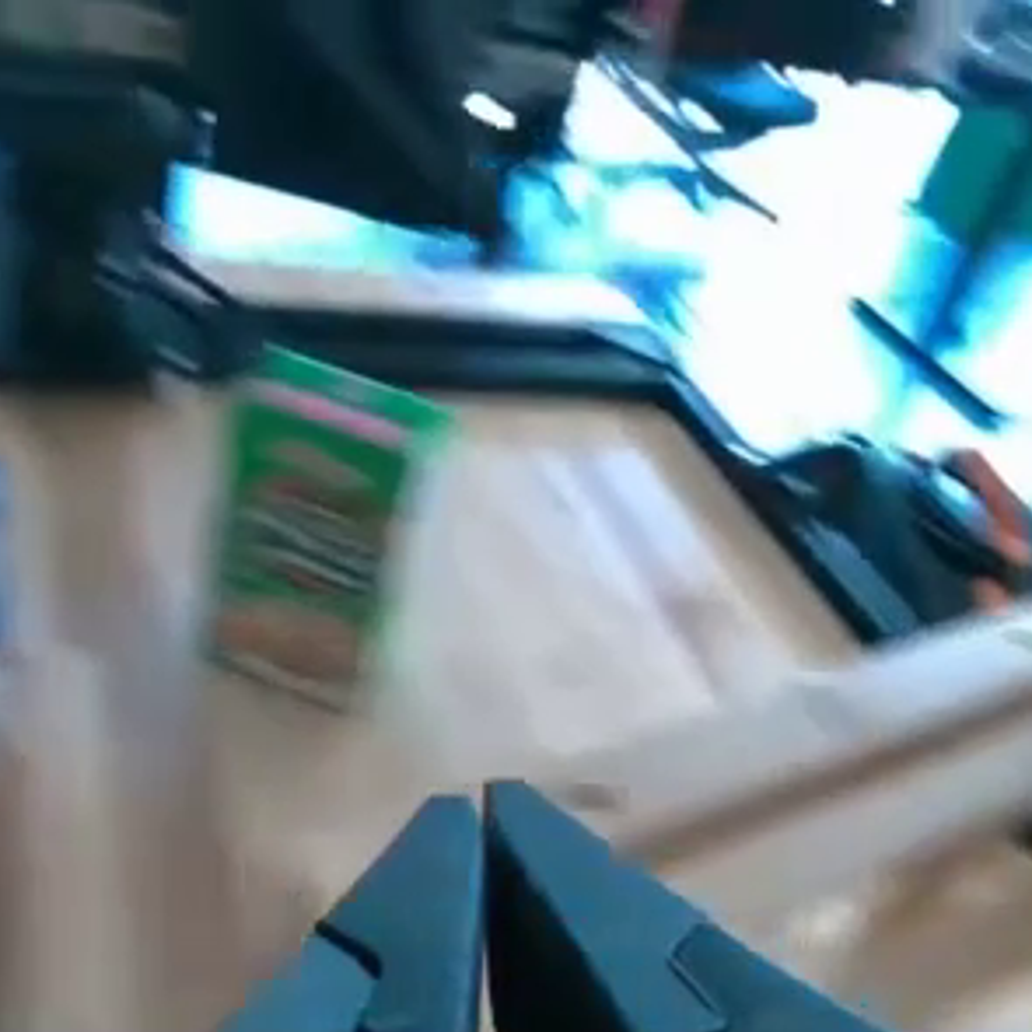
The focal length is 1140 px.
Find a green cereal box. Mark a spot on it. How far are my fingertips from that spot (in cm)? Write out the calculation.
Where the fingertips would meet: pixel (488, 825), depth ≈ 10.9 cm
Green cereal box: pixel (337, 435), depth ≈ 38.7 cm
Forward = object depth - fingertip depth = 38.7 - 10.9 = 27.8 cm
Right of the fingertips ≈ -2.4 cm
Down from the fingertips ≈ -8.5 cm
Distance = sqrt(forward^2 + right^2 + down^2) = sqrt(27.8^2 + (-2.4)^2 + (-8.5)^2) = 29.2 cm
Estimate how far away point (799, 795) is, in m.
0.217
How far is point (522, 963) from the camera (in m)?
0.084
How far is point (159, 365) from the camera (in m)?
0.616
